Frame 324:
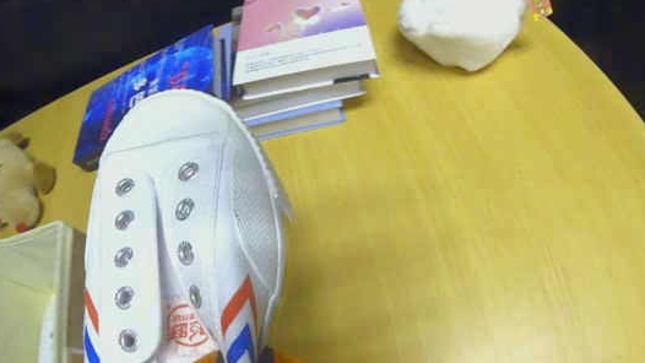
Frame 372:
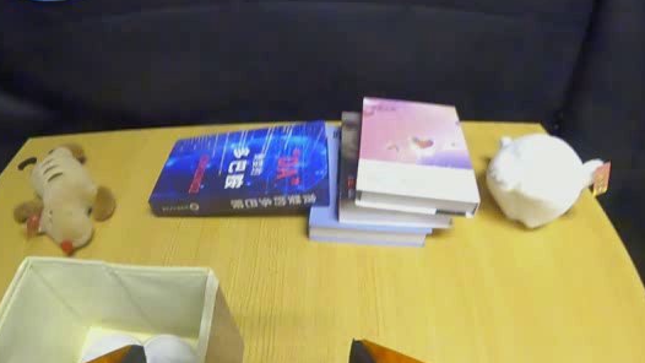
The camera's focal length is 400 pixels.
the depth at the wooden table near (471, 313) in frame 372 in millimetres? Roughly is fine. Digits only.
457

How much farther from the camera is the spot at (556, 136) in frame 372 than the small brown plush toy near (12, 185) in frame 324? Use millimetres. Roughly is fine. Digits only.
571

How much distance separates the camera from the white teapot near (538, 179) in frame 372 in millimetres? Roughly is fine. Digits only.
524

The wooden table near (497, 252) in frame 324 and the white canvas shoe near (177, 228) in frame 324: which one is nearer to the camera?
white canvas shoe

